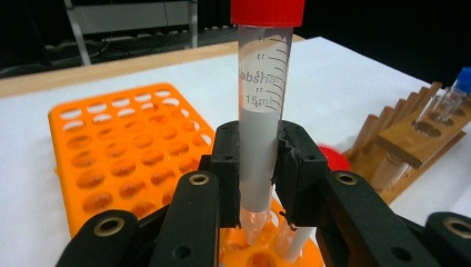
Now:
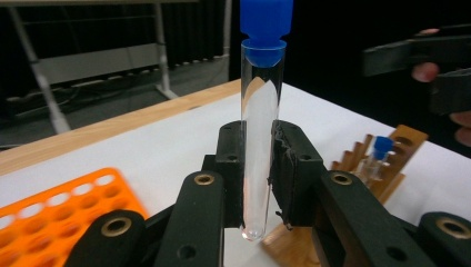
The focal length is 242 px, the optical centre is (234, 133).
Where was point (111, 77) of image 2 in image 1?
[140, 34]
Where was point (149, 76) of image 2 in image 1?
[177, 37]
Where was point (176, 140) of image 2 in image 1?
[221, 78]
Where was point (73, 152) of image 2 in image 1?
[122, 77]
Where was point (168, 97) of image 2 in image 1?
hidden
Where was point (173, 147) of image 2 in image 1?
[219, 83]
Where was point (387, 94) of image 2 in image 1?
[435, 68]
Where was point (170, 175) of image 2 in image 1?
[218, 106]
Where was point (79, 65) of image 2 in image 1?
[112, 16]
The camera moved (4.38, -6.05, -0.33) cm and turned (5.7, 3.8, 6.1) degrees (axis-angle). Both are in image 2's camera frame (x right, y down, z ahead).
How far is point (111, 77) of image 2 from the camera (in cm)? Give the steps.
In image 1: (140, 34)
Lens distortion: small
Without the rotation = (140, 34) rotated by (-5.7, -3.8, -6.1) degrees = (116, 70)
Disparity in y = 70 - 77 = -7 px, too small to triangulate
Depth: about 203.5 cm
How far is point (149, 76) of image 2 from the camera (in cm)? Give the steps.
In image 1: (177, 37)
Lens distortion: small
Without the rotation = (177, 37) rotated by (-5.7, -3.8, -6.1) degrees = (153, 70)
Disparity in y = 70 - 76 = -6 px, too small to triangulate
Depth: about 219.0 cm
